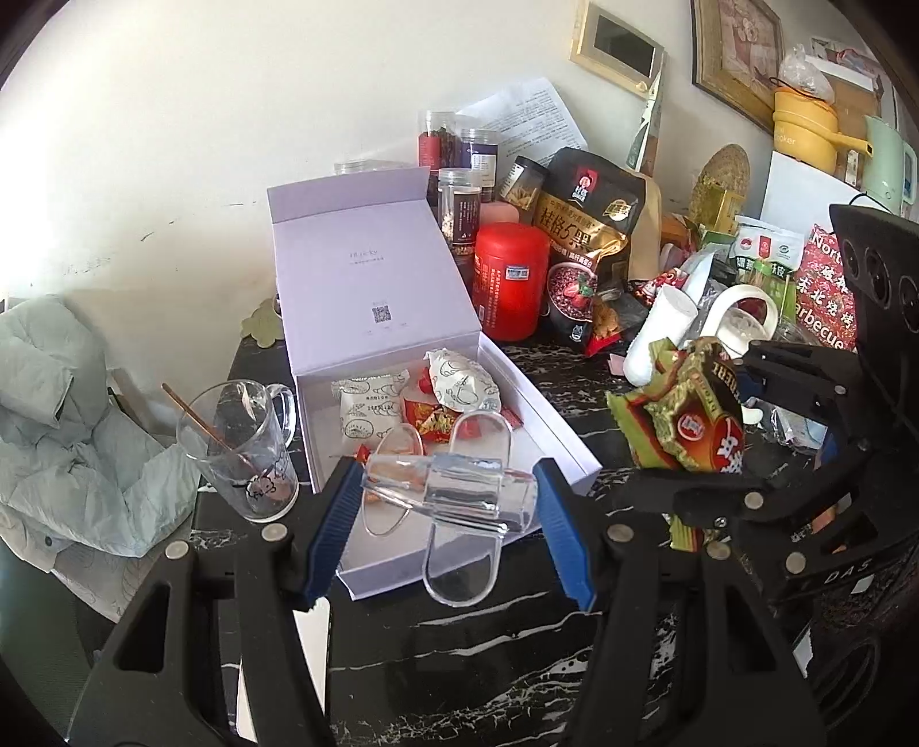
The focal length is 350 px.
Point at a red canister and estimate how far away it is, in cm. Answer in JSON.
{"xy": [512, 253], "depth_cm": 41.6}
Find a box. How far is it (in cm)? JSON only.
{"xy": [371, 291], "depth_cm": 39.8}
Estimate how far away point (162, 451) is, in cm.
58.6
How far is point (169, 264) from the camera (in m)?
0.487
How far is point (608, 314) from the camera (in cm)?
48.8
